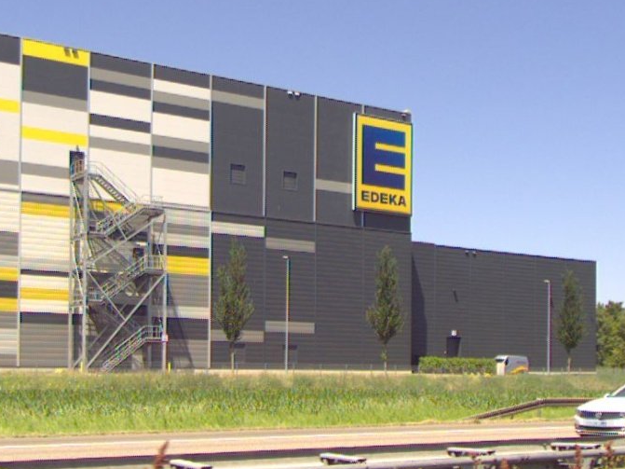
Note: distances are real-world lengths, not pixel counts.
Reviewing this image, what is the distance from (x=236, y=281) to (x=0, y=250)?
22402 mm

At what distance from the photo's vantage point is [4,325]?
7580 cm

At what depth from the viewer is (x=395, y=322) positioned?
76.9 meters

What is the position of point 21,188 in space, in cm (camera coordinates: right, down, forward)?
(-2532, -388, 7814)

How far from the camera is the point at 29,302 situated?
77.4 m

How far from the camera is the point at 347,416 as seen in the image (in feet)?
91.1

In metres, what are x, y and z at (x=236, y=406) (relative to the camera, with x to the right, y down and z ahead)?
(-2.85, 6.03, 33.07)

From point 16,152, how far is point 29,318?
13.8 metres

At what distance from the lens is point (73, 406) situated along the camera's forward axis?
30106 mm

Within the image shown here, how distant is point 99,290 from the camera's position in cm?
7777

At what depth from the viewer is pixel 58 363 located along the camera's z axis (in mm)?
63186

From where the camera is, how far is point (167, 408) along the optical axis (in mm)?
30169

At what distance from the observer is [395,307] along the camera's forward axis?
76.8 meters

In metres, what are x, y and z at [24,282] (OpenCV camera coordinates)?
(-25.10, 3.86, 77.42)
